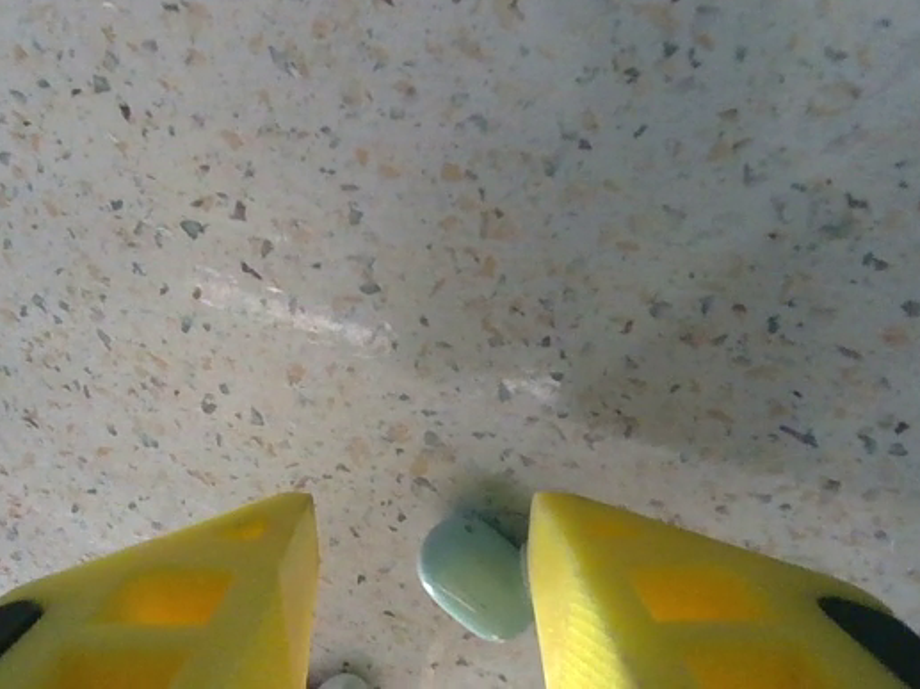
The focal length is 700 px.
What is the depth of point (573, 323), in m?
0.100
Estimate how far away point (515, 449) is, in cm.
11.1
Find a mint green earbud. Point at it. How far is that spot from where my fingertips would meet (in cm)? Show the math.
Where the fingertips would meet: at (422, 527), depth ~ 9.3 cm
Mint green earbud: at (476, 574), depth ~ 11.1 cm
Ahead = object depth - fingertip depth = 11.1 - 9.3 = 1.8 cm
Right of the fingertips ~ 0.9 cm
Down from the fingertips ~ 1.4 cm
Total distance = sqrt(ahead**2 + right**2 + down**2) = sqrt(1.8**2 + 0.9**2 + 1.4**2) = 2.5 cm
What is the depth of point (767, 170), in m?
0.086
